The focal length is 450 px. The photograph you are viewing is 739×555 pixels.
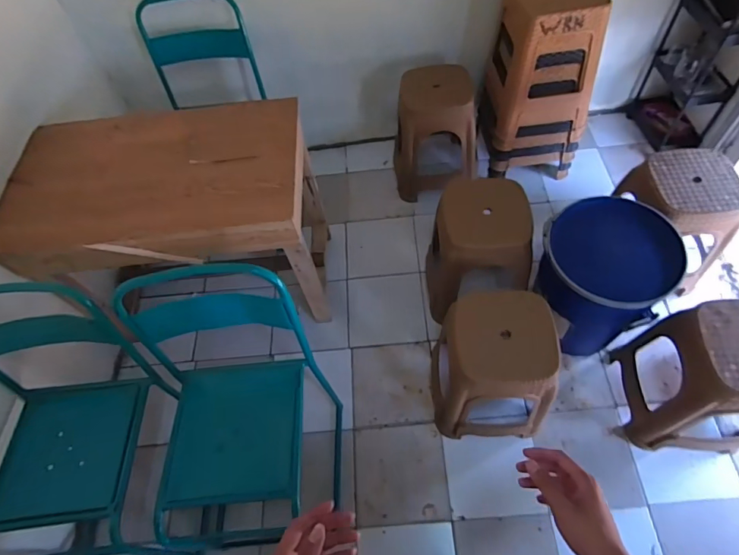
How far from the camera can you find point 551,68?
154.3 cm

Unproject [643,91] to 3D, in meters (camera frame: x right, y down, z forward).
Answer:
(1.271, -0.859, 2.018)

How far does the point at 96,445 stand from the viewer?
1211 millimetres

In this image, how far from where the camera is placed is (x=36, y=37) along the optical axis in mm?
1566

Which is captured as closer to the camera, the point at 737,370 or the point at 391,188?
the point at 737,370

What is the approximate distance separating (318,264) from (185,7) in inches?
40.74

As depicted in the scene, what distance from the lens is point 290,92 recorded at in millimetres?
2166

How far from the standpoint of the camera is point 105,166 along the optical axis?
1.371m

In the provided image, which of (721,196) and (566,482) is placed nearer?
(566,482)

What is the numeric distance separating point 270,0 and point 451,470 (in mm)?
2005

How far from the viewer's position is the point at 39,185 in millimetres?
1294

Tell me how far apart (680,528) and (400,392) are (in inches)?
35.96

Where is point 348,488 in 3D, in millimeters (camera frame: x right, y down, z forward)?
(-66, 690, 1459)

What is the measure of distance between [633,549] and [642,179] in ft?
3.688

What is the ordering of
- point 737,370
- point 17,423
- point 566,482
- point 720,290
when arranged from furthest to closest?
point 720,290, point 17,423, point 737,370, point 566,482

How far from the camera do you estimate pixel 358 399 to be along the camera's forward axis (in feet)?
5.210

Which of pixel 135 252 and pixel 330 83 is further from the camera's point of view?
pixel 330 83

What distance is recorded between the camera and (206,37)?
169.9 centimetres

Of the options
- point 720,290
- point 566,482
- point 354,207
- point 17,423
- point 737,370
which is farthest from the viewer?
point 354,207

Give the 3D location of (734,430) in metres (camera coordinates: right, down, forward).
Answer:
(1.165, 0.489, 1.381)

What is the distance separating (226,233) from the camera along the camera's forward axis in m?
1.221

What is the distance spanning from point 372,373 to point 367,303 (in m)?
0.306

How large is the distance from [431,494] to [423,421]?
0.737 feet
